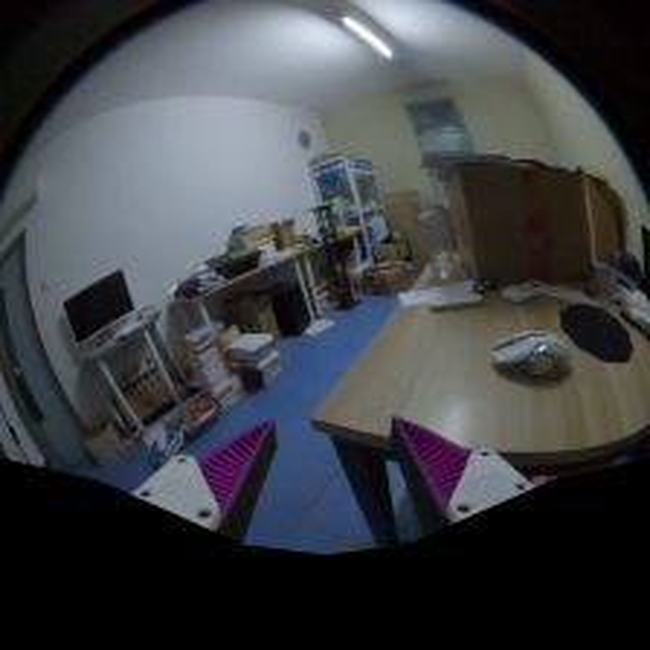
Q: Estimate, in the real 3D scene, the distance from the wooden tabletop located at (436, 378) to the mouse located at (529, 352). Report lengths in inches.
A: 5.3
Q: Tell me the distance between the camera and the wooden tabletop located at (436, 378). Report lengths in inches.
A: 12.1
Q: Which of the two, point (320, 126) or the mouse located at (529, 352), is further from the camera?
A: point (320, 126)
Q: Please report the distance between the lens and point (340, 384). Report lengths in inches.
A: 14.0
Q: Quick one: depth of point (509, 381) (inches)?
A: 9.8
